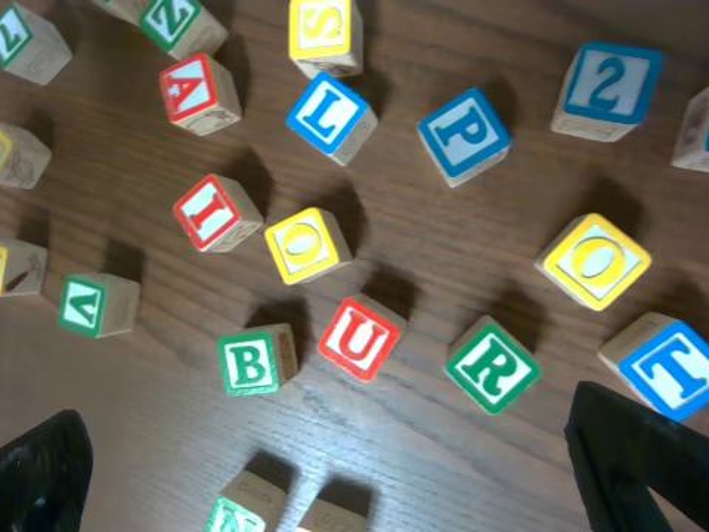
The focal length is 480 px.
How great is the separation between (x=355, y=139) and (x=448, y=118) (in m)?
0.047

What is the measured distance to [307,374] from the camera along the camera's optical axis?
0.854 feet

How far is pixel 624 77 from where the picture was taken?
0.199 metres

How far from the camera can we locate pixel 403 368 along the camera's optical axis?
249 millimetres

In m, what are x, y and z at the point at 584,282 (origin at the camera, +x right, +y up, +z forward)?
(0.093, -0.007, 0.203)

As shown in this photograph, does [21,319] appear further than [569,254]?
Yes

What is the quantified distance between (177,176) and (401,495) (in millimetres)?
216

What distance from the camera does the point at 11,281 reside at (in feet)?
0.902

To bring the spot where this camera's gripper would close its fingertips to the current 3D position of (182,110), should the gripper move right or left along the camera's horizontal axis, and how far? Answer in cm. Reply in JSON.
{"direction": "left", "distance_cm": 8.1}

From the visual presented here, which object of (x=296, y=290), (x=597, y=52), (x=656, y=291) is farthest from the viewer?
(x=296, y=290)

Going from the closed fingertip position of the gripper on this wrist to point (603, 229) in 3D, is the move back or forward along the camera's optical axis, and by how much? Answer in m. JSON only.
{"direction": "forward", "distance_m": 0.106}

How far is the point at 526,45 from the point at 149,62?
0.211 metres

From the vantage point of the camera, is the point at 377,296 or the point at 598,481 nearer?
the point at 598,481

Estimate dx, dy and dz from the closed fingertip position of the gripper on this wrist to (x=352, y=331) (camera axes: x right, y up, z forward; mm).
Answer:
(7, 4, 129)

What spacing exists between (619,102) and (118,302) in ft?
0.869

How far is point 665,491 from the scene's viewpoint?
0.244 feet

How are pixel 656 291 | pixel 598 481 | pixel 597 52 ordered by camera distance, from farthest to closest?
pixel 656 291 → pixel 597 52 → pixel 598 481

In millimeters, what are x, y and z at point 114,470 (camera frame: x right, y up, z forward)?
(-151, -129, 289)

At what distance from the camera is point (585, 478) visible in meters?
0.095

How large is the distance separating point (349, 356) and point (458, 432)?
0.071 m

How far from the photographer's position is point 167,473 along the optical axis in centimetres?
28.0

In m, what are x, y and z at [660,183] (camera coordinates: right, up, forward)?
(0.136, 0.037, 0.223)

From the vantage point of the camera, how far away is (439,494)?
0.246 meters

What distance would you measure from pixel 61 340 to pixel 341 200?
0.206 m

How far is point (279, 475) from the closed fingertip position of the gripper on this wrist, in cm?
19.2

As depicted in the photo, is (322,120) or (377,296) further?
(377,296)

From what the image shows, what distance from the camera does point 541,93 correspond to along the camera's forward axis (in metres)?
0.233
